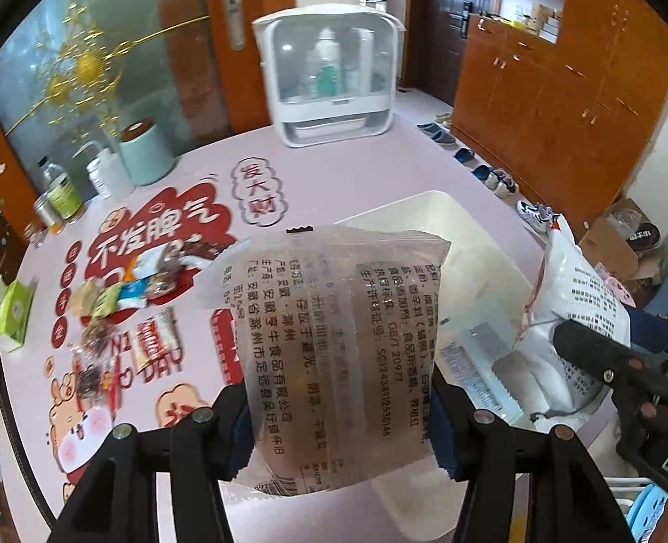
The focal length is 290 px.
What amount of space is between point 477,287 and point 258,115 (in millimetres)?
634

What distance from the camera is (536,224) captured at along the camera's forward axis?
140.8cm

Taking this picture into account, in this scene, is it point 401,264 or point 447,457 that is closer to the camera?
point 447,457

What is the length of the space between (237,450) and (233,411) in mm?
14

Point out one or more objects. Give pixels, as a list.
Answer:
- clear snack bag (331, 325)

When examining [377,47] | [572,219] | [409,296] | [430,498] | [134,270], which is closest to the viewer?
[409,296]

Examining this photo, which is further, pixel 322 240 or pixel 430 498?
pixel 430 498

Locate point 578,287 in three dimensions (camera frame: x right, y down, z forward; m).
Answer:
(0.117, 0.006, 0.102)

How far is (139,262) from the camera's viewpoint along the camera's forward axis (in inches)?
14.43

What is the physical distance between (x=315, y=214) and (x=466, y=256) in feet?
0.775

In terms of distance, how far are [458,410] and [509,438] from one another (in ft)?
0.065

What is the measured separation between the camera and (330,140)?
1.899ft

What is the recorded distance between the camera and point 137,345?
1.072 ft

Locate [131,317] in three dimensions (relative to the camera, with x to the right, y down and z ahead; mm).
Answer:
(-305, 65, 353)

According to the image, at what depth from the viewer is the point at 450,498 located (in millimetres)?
213

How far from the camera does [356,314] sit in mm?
84

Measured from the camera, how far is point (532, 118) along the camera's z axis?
1.272 meters

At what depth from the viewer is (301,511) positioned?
0.715 ft
